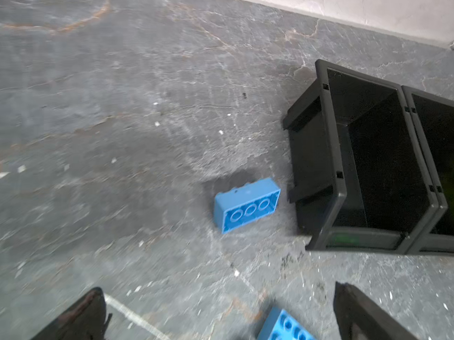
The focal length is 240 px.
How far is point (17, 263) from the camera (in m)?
0.182
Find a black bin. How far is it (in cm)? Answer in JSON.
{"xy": [363, 197], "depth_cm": 30.4}
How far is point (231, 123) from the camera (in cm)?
28.7
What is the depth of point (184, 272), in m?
0.215
